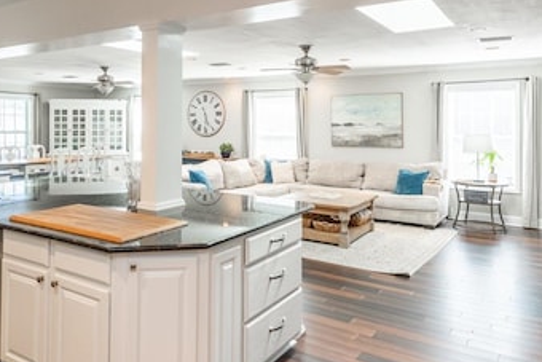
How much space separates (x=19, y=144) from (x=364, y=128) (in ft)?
21.3

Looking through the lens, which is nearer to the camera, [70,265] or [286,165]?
[70,265]

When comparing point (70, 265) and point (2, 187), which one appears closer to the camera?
point (70, 265)

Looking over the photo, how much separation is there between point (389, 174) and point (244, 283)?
5653 mm

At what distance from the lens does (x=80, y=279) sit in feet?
7.43

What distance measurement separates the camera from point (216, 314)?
7.66 ft

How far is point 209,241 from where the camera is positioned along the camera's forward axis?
2264 millimetres

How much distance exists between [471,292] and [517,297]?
1.12 ft

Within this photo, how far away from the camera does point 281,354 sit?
3140mm

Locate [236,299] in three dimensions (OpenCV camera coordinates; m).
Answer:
(-0.19, 0.59, 2.52)

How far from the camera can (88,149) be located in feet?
29.3

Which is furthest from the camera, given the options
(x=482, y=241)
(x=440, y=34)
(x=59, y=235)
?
(x=482, y=241)

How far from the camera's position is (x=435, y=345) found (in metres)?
3.48

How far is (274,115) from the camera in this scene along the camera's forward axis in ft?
30.2

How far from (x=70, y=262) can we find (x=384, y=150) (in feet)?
22.1

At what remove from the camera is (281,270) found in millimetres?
2968

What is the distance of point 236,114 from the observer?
30.8ft

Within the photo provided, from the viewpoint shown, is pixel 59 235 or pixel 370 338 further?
pixel 370 338

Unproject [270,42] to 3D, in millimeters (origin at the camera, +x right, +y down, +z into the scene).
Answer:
(-21, -1568, 5396)

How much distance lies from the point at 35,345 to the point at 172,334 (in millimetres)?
795

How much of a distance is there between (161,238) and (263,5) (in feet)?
4.20

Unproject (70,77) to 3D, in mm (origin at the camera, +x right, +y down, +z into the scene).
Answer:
(-3575, -1844, 8084)

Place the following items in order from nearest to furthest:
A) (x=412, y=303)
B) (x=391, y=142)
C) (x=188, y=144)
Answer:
(x=412, y=303), (x=391, y=142), (x=188, y=144)
